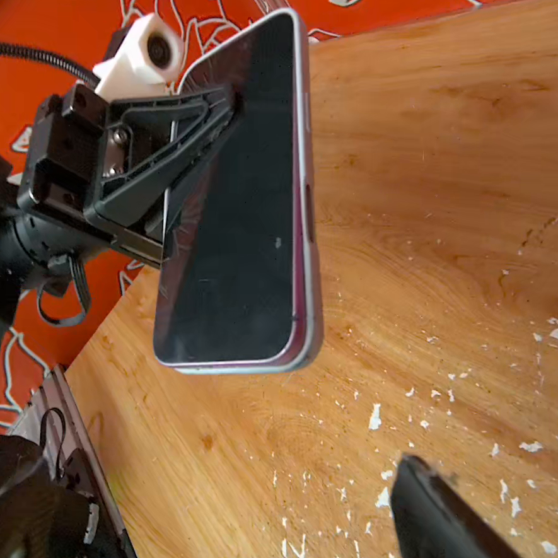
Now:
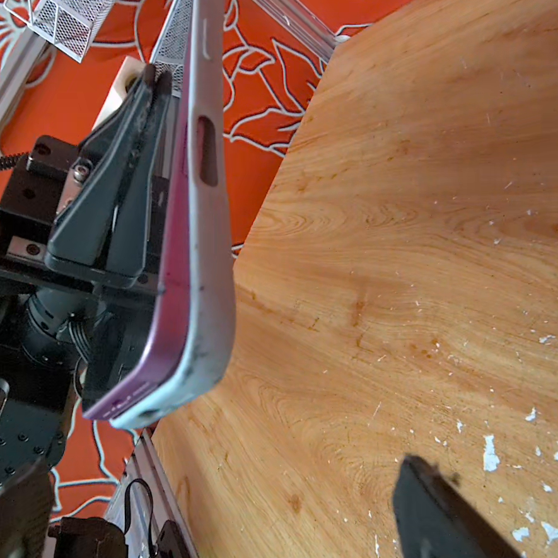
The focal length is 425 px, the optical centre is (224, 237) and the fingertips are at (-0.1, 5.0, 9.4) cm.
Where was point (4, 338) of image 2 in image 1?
out of view
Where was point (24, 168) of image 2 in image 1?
[61, 115]
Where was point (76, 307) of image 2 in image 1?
[76, 244]
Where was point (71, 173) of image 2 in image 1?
[109, 134]
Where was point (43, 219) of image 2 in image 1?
[80, 172]
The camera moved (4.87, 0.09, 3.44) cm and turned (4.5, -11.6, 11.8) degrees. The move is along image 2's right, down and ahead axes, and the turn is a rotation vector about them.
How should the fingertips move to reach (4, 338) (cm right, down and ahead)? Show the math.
In image 1: out of view, so can't triangulate
Depth by eye ≈ 26.7 cm
Right of the camera ≈ -13.8 cm
Down from the camera ≈ 6.0 cm
Offset = (right, down, depth) − fingertips = (-13.8, 6.0, 26.7) − (-0.1, 5.0, 9.4) = (-13.7, 1.0, 17.3) cm
Would the fingertips close on that exact spot? no
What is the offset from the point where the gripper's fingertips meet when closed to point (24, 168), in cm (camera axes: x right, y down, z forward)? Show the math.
In image 1: (61, 115)
Lens distortion: small
Corrected for the turn = (61, 115) rotated by (-4.5, 11.6, -11.8) degrees = (139, 181)
Disparity in x = 139 − 24 = 115 px
Pixels from centre = 139 − 224 = -85 px
Depth = (focal length × move right − pixels from centre × move ahead) / disparity = (425 × 4.87 − (-85) × 3.44) / 115 = (2069.75 − (-292.4)) / 115 = 2362.15 / 115 = 20.5 cm
Right of the camera ≈ -9.7 cm
Down from the camera ≈ -3.1 cm
Offset = (right, down, depth) − fingertips = (-9.7, -3.1, 20.5) − (-0.1, 5.0, 9.4) = (-9.6, -8.1, 11.1) cm
Would the fingertips close on that exact spot? no
